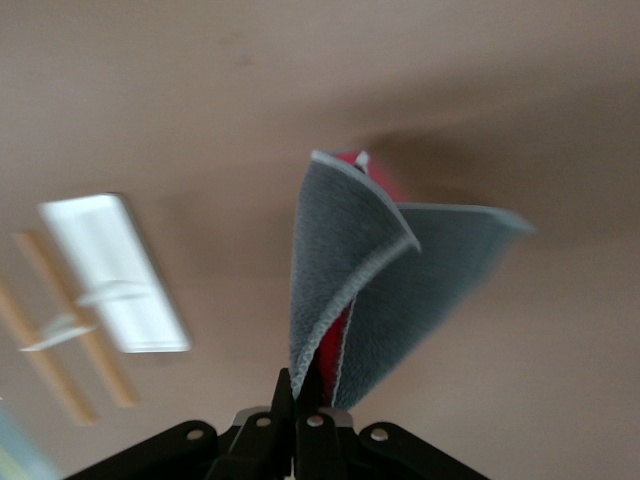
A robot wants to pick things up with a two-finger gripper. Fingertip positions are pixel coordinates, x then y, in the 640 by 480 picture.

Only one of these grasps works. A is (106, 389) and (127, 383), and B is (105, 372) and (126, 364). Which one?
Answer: B

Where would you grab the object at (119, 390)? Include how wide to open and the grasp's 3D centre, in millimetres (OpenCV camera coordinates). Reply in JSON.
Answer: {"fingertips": [[91, 364], [145, 383]], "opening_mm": 90, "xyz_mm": [-314, 199, 590]}

